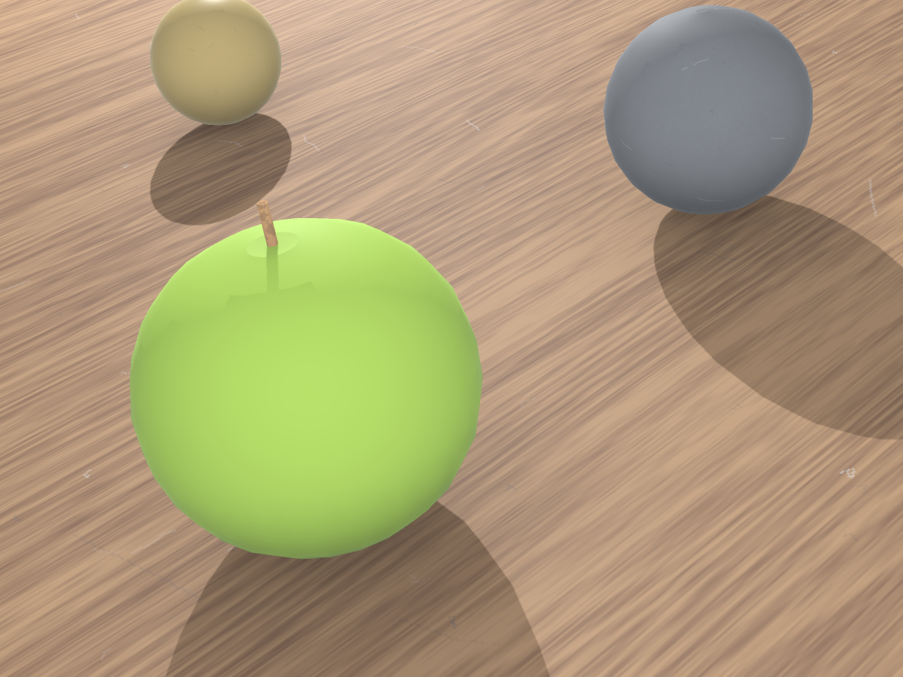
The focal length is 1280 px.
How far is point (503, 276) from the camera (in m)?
0.41
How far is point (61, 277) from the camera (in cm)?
46.3
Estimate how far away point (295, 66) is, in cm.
62.7
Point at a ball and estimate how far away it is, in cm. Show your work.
Pixel: (215, 60)
Edge pixels: (150, 62), (281, 62)
Size in the image = 281 − 150 = 131 px
Physical size ≈ 5.5 cm
Distance from the camera = focal length × physical size / size in the image = 1280 × 5.5 / 131 = 53.7 cm
